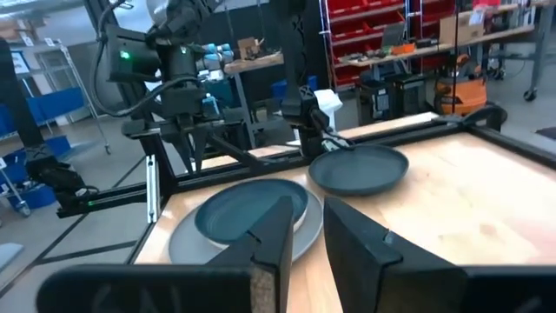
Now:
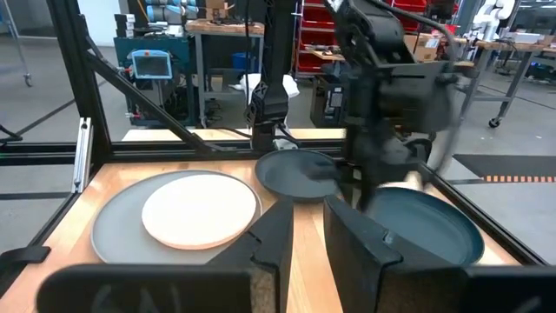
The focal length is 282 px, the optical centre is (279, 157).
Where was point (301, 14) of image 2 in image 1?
[328, 31]
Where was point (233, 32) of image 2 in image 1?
[267, 63]
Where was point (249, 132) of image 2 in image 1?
[298, 142]
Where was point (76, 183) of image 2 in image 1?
[151, 214]
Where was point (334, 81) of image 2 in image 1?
[375, 84]
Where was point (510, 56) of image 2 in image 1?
out of view
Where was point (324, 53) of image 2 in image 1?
[359, 60]
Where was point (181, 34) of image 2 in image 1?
[221, 77]
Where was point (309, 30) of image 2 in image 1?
[340, 44]
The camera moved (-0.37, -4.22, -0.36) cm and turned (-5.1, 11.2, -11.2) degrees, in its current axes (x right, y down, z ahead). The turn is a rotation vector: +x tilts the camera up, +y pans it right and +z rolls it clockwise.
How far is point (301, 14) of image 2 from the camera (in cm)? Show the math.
In image 1: (328, 31)
Lens distortion: small
Without the rotation = (328, 31) rotated by (5.1, -11.2, 11.2) degrees = (300, 10)
Shift in y = 10 - 14 = -4 px, too small to triangulate
Depth: about 328.9 cm
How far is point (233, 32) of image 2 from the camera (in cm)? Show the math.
In image 1: (267, 63)
Lens distortion: small
Without the rotation = (267, 63) rotated by (5.1, -11.2, 11.2) degrees = (232, 26)
Shift in y = 26 - 32 = -6 px, too small to triangulate
Depth: about 218.8 cm
